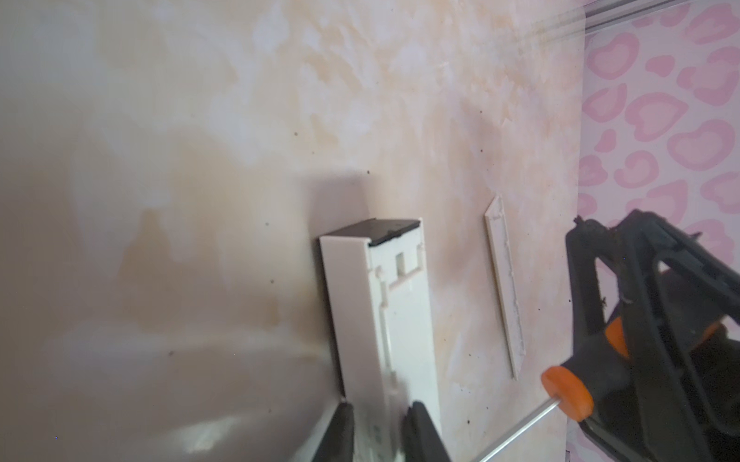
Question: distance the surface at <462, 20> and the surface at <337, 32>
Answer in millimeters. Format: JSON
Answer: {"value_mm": 103}

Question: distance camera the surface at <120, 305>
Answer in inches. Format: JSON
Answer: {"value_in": 2.4}

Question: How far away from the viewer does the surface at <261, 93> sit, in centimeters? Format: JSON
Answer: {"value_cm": 8.3}

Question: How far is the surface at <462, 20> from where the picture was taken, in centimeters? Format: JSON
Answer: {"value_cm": 17.2}

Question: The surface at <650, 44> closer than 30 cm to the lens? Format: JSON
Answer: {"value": false}

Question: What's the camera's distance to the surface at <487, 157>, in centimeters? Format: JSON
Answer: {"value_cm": 20.3}

